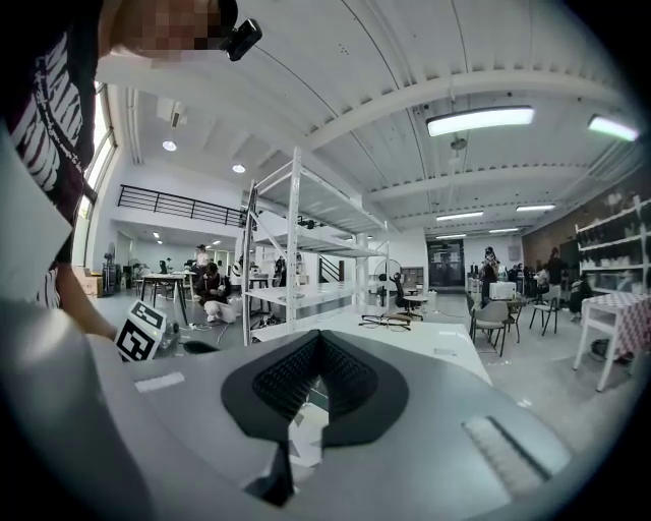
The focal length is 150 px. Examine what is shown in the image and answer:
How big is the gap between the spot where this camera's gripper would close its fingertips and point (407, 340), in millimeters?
312

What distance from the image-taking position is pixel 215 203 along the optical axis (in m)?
5.522

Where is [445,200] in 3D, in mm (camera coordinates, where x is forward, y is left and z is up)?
(3129, -3009, 1390)

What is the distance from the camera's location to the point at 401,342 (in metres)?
0.296

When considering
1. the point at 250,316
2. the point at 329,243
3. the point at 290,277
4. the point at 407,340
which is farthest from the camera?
the point at 250,316

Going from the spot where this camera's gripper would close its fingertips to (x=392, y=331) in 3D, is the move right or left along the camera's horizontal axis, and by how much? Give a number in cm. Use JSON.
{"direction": "right", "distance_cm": 18.5}

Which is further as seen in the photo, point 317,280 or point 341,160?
point 317,280

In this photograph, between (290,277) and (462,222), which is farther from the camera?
(462,222)

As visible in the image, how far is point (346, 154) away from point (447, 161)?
166.2cm

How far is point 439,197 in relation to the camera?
3.038 m

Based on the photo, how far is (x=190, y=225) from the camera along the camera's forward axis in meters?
4.805

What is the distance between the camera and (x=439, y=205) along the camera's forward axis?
3.395 meters

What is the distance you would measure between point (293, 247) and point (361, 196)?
2457mm

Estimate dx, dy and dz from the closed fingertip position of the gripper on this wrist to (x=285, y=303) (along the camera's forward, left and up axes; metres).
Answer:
(0.705, 0.208, -0.206)

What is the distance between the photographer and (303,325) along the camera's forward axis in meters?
1.422

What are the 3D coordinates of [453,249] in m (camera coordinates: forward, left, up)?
(4.288, -4.342, 0.231)

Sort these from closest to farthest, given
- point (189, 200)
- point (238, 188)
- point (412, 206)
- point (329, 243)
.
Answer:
1. point (329, 243)
2. point (412, 206)
3. point (189, 200)
4. point (238, 188)

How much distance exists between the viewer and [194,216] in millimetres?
4967

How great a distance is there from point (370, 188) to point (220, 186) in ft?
20.758

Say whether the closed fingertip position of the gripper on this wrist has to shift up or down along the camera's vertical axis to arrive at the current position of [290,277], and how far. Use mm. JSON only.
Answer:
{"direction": "down", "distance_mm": 57}

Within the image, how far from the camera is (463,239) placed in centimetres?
408.4

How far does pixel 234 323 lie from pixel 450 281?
6.122 metres

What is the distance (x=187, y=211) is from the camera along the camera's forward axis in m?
4.711

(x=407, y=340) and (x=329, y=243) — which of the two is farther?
(x=329, y=243)

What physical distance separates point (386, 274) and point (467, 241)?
3855 mm

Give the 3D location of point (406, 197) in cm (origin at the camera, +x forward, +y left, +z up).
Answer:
(325.1, -193.9, 139.0)

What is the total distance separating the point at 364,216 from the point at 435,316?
3.263 m
